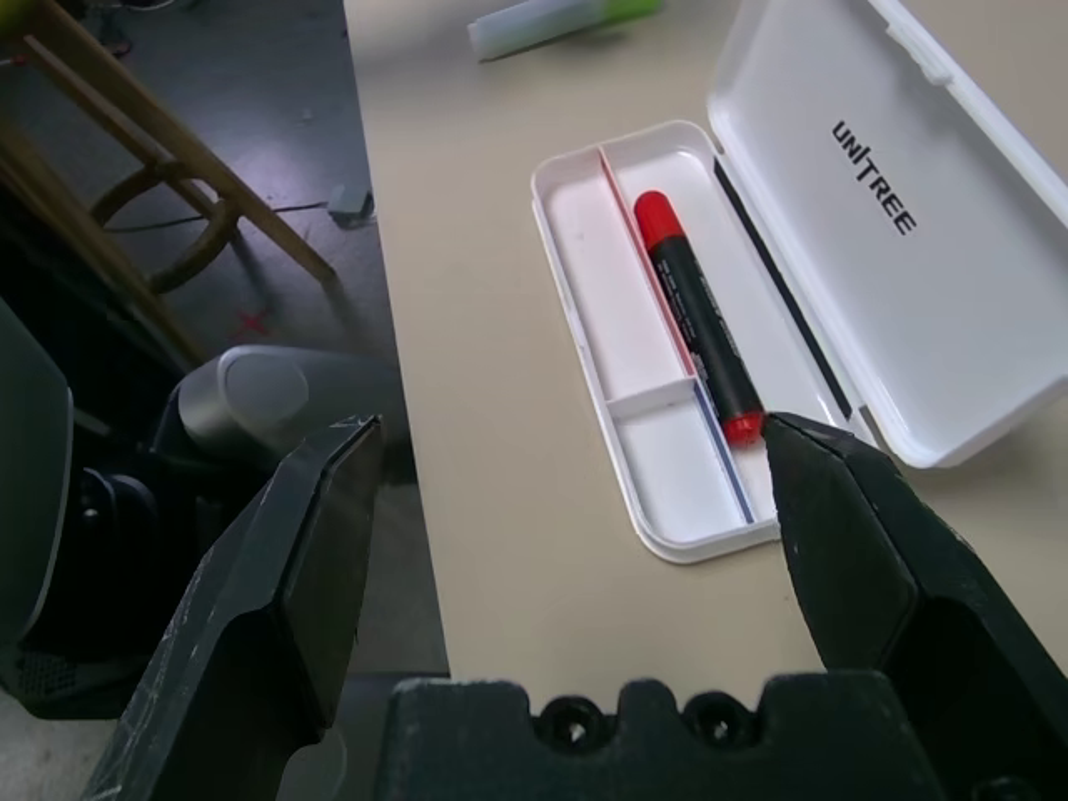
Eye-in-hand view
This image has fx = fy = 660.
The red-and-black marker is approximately 0.6 inches in width.
